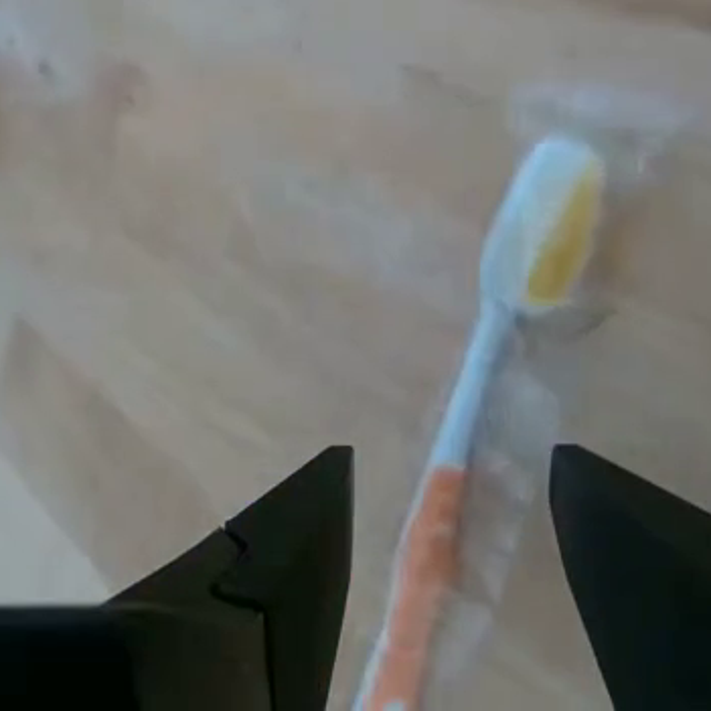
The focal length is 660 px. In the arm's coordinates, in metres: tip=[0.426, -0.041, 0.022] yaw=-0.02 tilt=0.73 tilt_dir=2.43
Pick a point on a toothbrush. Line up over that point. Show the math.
Toothbrush: at (537, 246)
Going straight down, the gripper lands at: (507, 459)
Error right in the image: about 0.008 m
Error up in the image: about 0.040 m
Image right, in the arm's axes = (cos(yaw), sin(yaw)) = (cos(-0.02), sin(-0.02)) = (1.000, -0.020)
Image up, in the arm's axes = (-sin(yaw), cos(yaw)) = (0.020, 1.000)
Move = error right * image right + error up * image up = 0.008 * (1.000, -0.020) + 0.040 * (0.020, 1.000) = (0.009, 0.040) m
Goal = tip + move = (0.426, -0.041) + (0.009, 0.040) = (0.435, -0.001) m
Distance to move = sqrt(0.009^2 + 0.040^2) = 0.041 m
Lined up before moving (within 0.02 m)? 0.041 >= 0.02, so no
